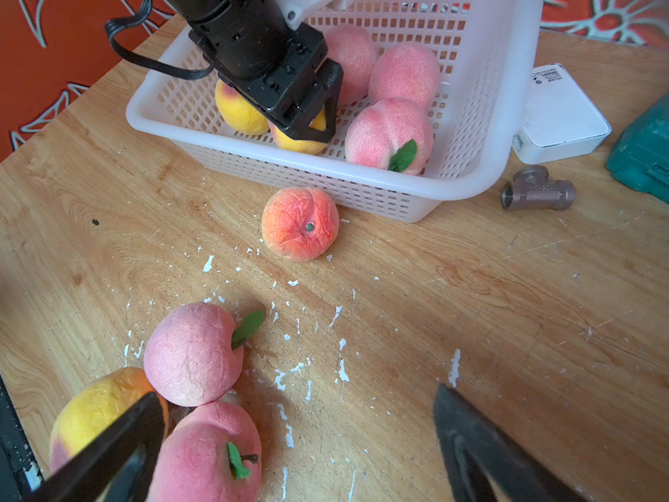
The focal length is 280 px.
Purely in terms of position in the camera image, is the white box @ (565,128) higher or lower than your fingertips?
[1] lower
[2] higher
2
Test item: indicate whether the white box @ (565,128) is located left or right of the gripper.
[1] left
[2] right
2
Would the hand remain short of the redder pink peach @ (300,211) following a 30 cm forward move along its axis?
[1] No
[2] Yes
1
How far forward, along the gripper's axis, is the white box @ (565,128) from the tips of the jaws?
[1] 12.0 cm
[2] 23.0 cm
2
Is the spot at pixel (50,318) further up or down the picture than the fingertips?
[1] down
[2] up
2
